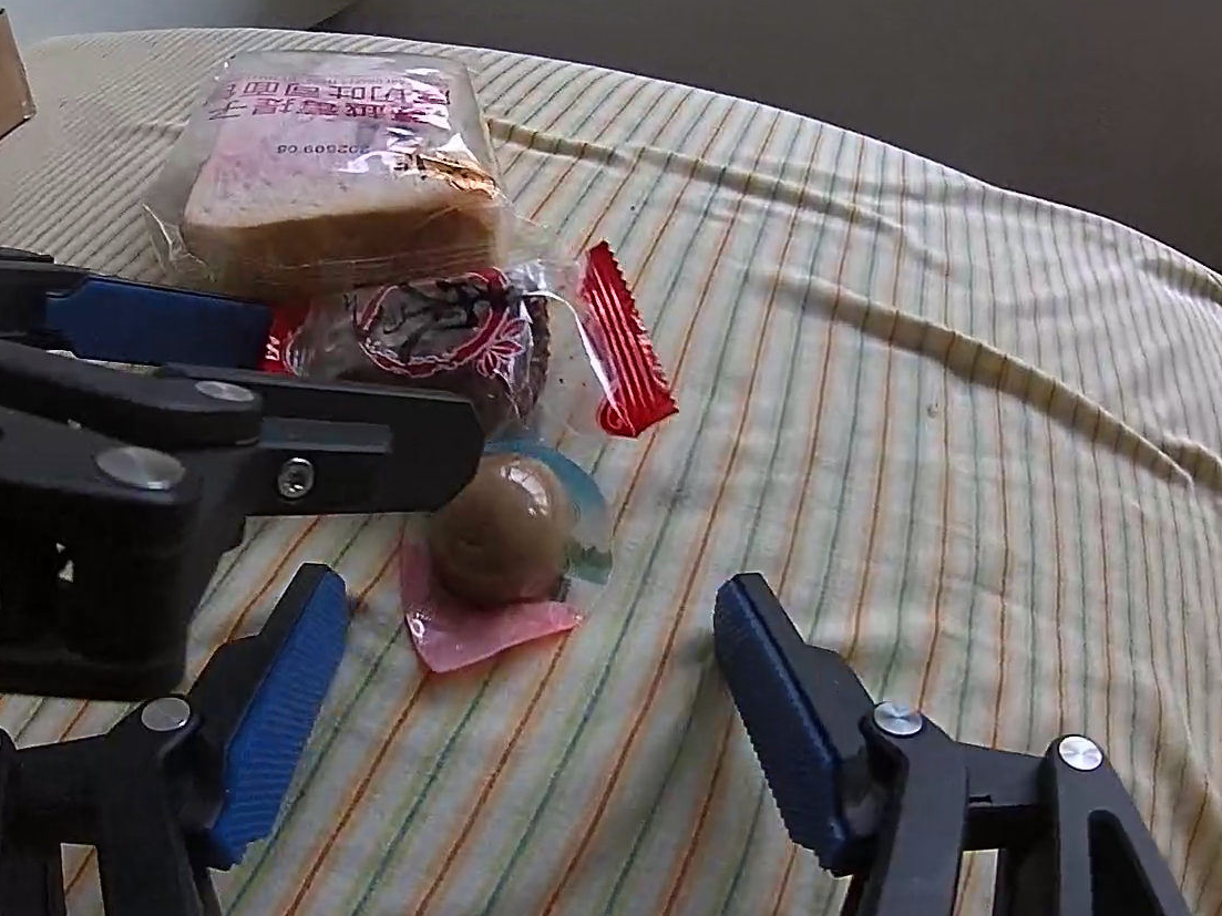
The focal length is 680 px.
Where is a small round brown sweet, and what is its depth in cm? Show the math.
Pixel: (497, 543)
Endpoints: (500, 455), (500, 605)
Apparent size = 605 - 455 = 150 px
Physical size ~ 2.7 cm
Distance from the camera = focal length * physical size / apparent size = 680 * 2.7 / 150 = 12.2 cm
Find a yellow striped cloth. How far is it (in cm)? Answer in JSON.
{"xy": [1008, 448], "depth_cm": 14.6}
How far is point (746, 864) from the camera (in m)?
0.089
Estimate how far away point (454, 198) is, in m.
0.153
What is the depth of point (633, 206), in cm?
20.3
